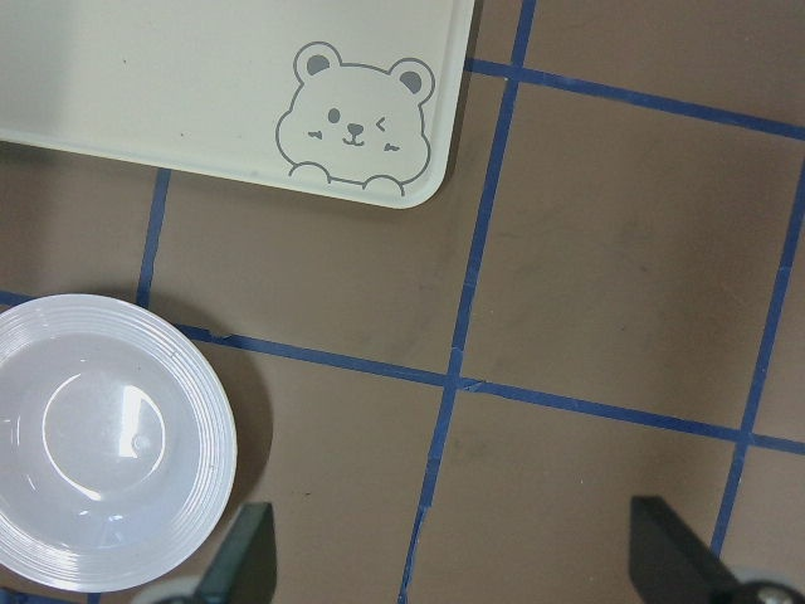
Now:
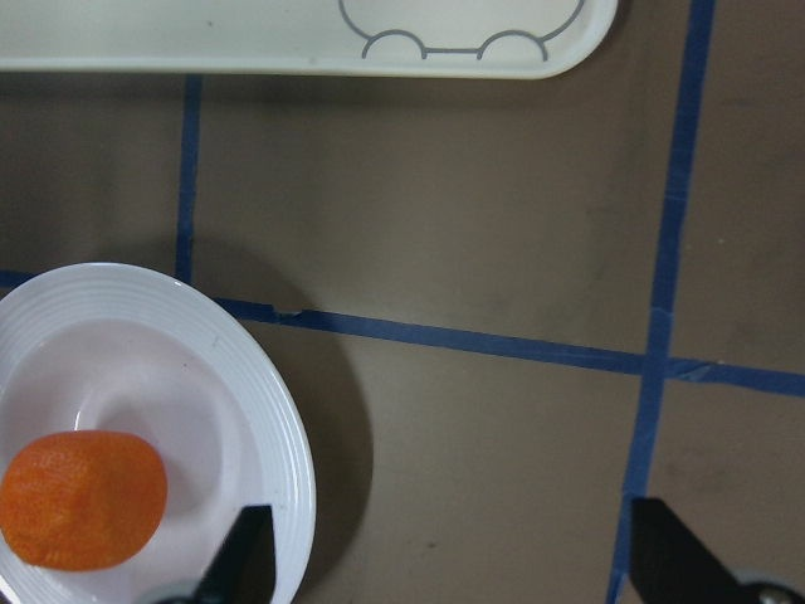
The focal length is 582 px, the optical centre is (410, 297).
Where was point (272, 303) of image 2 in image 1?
[209, 329]
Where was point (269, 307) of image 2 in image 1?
[207, 331]
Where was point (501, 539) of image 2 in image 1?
[353, 487]
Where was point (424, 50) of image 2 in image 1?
[329, 178]
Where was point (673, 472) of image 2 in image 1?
[458, 445]
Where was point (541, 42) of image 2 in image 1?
[401, 184]
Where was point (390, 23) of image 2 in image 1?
[309, 157]
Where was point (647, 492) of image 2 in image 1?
[442, 457]
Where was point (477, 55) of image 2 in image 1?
[362, 187]
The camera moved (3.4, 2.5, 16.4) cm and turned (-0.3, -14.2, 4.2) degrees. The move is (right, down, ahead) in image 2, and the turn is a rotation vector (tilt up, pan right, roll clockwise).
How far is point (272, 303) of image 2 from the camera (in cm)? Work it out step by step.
Same point in image 1: (209, 329)
Lens distortion: small
Without the rotation = (209, 329) rotated by (0.3, 14.2, -4.2) degrees = (363, 333)
Shift in x = 363 − 272 = 91 px
Pixels from centre = 363 − 410 = -47 px
Depth = (focal length × move right − pixels from centre × move ahead) / shift = (582 × 3.4 − (-47) × 16.4) / 91 = (1978.8 − (-770.8)) / 91 = 2749.6 / 91 = 30.2 cm
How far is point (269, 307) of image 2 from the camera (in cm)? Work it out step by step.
Same point in image 1: (207, 331)
Lens distortion: small
Without the rotation = (207, 331) rotated by (0.3, 14.2, -4.2) degrees = (361, 335)
Shift in x = 361 − 269 = 92 px
Pixels from centre = 361 − 410 = -49 px
Depth = (focal length × move right − pixels from centre × move ahead) / shift = (582 × 3.4 − (-49) × 16.4) / 92 = (1978.8 − (-803.6)) / 92 = 2782.4 / 92 = 30.2 cm
